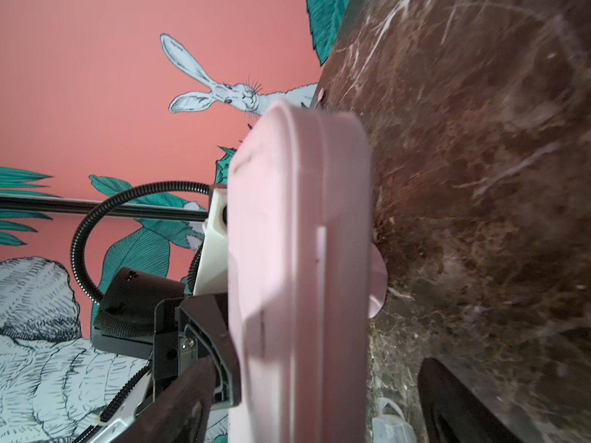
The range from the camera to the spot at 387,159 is 9.7 inches.
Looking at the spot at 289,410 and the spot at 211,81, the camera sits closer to the spot at 289,410.
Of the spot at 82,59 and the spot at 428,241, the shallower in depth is the spot at 428,241.
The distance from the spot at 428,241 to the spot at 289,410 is 6.5 inches.
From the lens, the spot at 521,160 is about 5.0 inches away.
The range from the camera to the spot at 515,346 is 4.8 inches.
